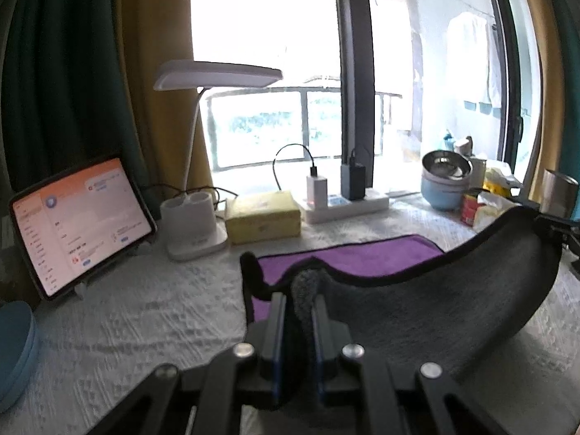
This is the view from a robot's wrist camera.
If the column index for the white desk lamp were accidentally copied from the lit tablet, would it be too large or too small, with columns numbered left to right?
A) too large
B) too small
B
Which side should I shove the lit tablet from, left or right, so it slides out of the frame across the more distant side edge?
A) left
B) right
A
